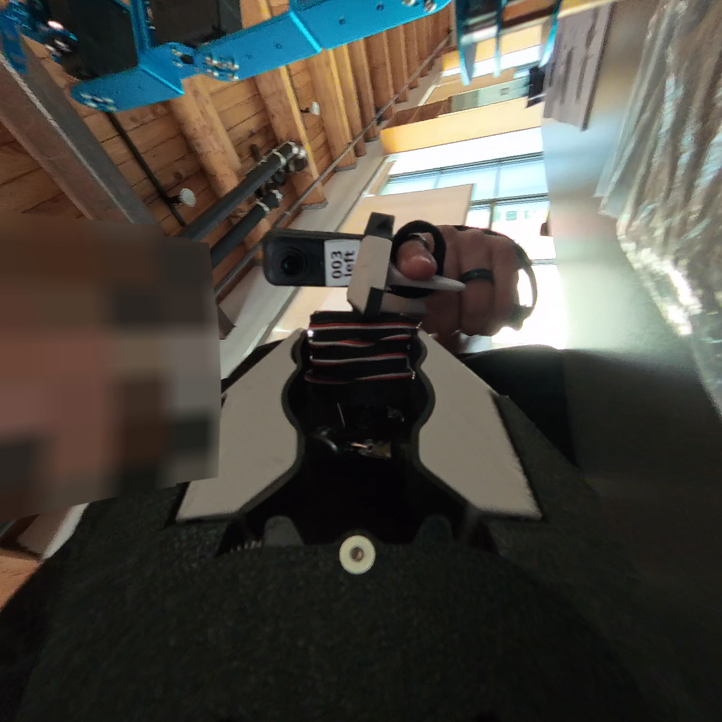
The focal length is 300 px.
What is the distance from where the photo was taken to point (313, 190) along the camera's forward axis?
12.429 feet

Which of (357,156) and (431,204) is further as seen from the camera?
(357,156)

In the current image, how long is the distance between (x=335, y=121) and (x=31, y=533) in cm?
508.7

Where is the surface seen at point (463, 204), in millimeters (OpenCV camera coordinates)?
(1064, -1616, 3133)

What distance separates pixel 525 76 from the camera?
401.9cm

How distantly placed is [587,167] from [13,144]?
8.738 ft

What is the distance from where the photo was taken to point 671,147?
0.372ft

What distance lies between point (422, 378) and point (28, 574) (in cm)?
278.8

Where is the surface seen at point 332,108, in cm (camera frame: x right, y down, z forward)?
(-37.8, -331.4, 397.6)

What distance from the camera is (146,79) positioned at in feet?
0.537

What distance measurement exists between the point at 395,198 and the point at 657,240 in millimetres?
3975

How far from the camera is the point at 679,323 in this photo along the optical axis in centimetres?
9.9

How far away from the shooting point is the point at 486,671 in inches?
1.56

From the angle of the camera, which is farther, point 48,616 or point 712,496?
point 48,616

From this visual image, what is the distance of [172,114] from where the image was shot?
2337 millimetres

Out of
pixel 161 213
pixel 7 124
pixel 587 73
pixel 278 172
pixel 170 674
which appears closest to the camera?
pixel 170 674

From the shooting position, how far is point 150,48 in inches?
5.98
